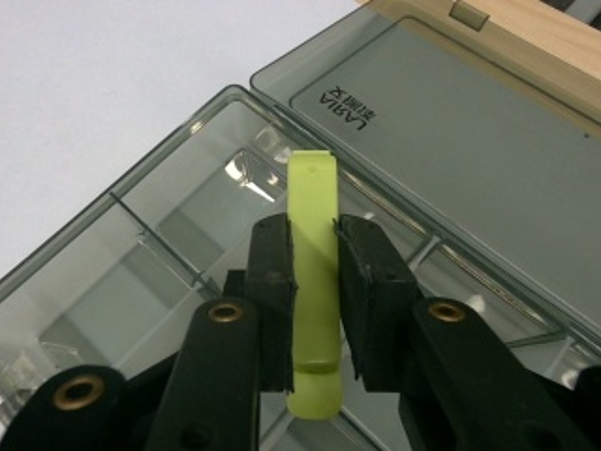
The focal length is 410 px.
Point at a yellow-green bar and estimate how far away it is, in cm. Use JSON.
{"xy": [314, 399], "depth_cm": 9.4}
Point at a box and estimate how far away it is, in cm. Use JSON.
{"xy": [508, 162], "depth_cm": 19.4}
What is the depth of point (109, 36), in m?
0.23
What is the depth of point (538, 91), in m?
0.21
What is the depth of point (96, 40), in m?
0.23
